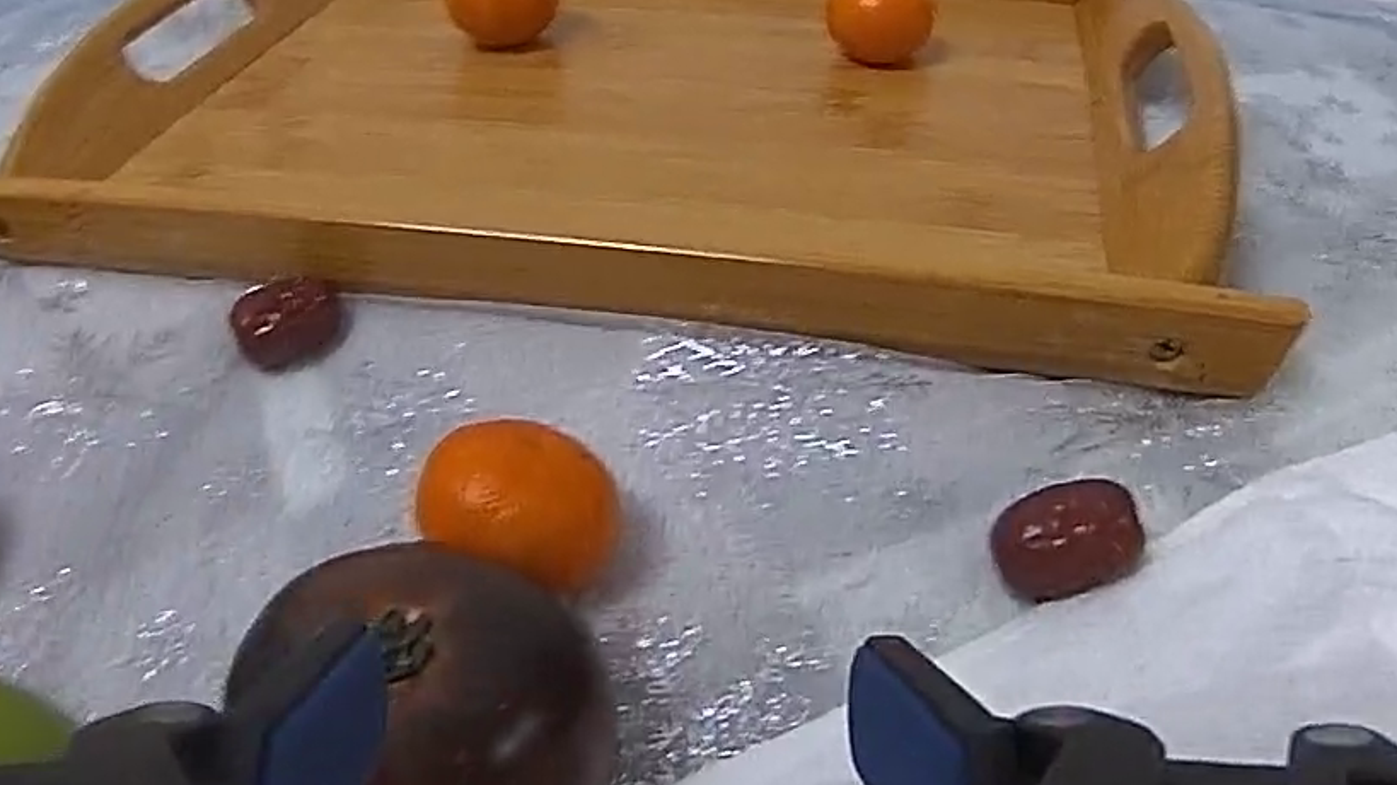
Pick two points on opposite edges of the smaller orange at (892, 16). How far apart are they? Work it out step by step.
Actual size ≈ 3.6 cm
Edge pixels: (826, 16), (933, 16)
Size in pixels = 933 − 826 = 107 px
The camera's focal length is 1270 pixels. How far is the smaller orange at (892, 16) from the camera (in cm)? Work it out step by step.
Depth = focal length × actual size ÷ size in pixels = 1270 × 3.6 ÷ 107 = 42.7 cm
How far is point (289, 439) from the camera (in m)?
0.294
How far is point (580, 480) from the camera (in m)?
0.241
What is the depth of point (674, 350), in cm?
29.6
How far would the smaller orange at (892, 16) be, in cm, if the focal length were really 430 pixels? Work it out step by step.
Depth = focal length × actual size ÷ size in pixels = 430 × 3.6 ÷ 107 = 14.5 cm
